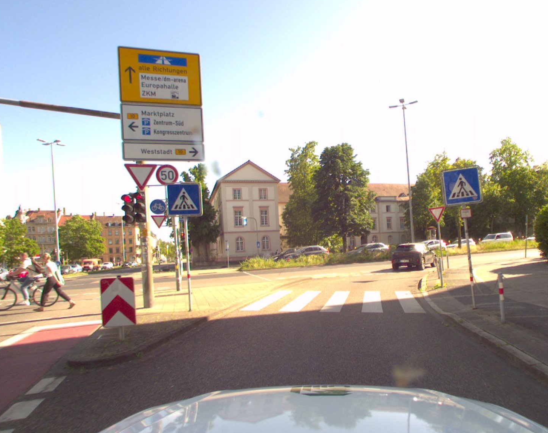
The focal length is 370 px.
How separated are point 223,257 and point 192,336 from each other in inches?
2137

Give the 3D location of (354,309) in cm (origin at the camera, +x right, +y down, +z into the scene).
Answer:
(201, 224, 869)

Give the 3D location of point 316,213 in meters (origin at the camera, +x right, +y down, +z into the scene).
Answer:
(6.39, -0.49, 52.91)

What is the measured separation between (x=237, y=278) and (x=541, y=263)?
1541 centimetres

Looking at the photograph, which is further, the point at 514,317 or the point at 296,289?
the point at 296,289

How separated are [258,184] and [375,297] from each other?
1943 inches

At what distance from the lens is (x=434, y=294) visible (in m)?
10.5

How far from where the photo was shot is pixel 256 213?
58.5 metres

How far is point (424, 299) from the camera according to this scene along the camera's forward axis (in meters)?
9.87

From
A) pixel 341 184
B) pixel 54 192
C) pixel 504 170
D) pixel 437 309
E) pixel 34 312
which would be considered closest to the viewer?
pixel 437 309

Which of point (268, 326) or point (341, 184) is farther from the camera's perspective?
point (341, 184)

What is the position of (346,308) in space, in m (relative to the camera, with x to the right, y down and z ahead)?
(1.86, 2.27, 8.90)

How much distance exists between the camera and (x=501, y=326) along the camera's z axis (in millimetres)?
5568

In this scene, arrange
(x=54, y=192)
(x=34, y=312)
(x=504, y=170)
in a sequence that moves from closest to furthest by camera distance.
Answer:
1. (x=34, y=312)
2. (x=54, y=192)
3. (x=504, y=170)

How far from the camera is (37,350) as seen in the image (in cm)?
628

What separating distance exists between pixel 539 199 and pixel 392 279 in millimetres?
59106

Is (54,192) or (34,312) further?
(54,192)

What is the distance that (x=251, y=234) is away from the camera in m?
57.9

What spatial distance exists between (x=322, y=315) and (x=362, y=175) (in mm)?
47405

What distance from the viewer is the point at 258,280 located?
18.2 metres

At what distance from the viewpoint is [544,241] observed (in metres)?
16.0

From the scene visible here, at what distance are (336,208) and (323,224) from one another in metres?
2.83

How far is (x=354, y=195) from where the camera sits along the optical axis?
49686mm
